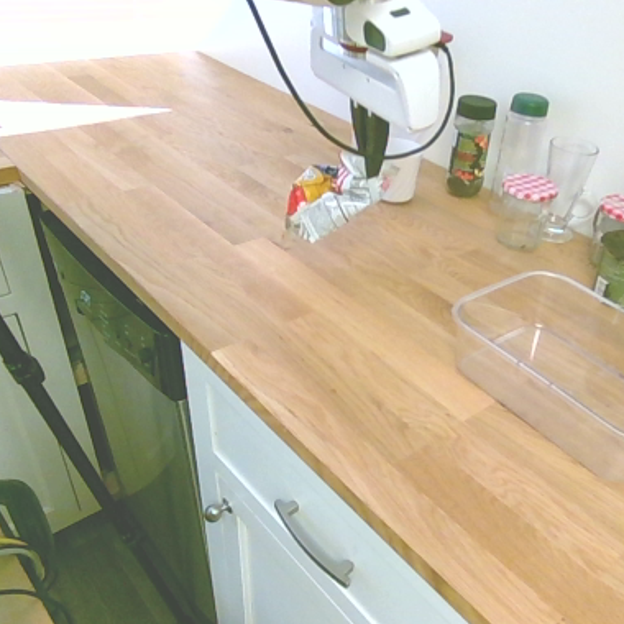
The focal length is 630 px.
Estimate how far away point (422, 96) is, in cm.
63.0
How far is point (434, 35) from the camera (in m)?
0.608
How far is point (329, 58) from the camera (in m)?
0.721
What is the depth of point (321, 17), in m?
0.696
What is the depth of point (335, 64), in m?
0.716
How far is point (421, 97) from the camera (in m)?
0.629
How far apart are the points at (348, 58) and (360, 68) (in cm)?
2.2
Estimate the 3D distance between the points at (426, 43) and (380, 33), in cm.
4.5
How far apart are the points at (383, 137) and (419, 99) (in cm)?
11.7
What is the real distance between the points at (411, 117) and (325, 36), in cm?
16.3
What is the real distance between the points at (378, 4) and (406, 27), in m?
0.036
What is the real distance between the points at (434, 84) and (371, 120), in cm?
11.2
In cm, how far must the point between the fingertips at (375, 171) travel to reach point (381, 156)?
2.8
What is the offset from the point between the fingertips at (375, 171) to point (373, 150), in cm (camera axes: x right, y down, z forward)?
-0.1, -1.3, -4.1
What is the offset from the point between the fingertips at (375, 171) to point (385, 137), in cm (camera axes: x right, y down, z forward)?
1.3, -2.7, -4.7
